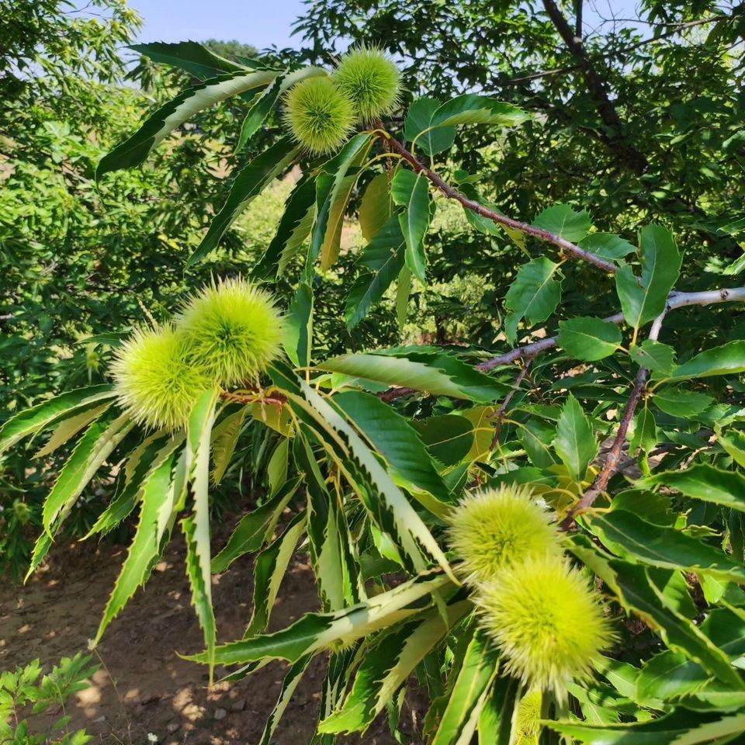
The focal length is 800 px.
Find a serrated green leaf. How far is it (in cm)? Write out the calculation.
Location: (201, 517)
Endpoints: (201, 396), (210, 682)
Span in pixels = √((210 − 201)² + (682 − 396)²) = 286 px
Real span ≈ 12.5 cm
Depth = focal length × real span / span in pixels = 800 × 12.5 / 286 = 35.0 cm
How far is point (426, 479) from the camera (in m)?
0.39
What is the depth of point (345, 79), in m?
0.56
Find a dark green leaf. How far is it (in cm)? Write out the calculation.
Location: (181, 116)
Endpoints: (95, 171), (275, 71)
Span in pixels = √((275 − 95)² + (171 − 71)²) = 206 px
Real span ≈ 12.0 cm
Depth = focal length × real span / span in pixels = 800 × 12.0 / 206 = 46.6 cm
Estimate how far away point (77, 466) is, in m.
0.41
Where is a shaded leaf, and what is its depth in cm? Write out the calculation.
Location: (575, 439)
Endpoints: (570, 393), (579, 482)
Span in pixels = √((579 − 570)² + (482 − 393)²) = 89 px
Real span ≈ 5.1 cm
Depth = focal length × real span / span in pixels = 800 × 5.1 / 89 = 45.8 cm
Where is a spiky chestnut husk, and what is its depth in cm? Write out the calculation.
Location: (544, 622)
Endpoints: (505, 568), (584, 677)
Span in pixels = √((584 − 505)² + (677 − 568)²) = 135 px
Real span ≈ 6.1 cm
Depth = focal length × real span / span in pixels = 800 × 6.1 / 135 = 36.1 cm
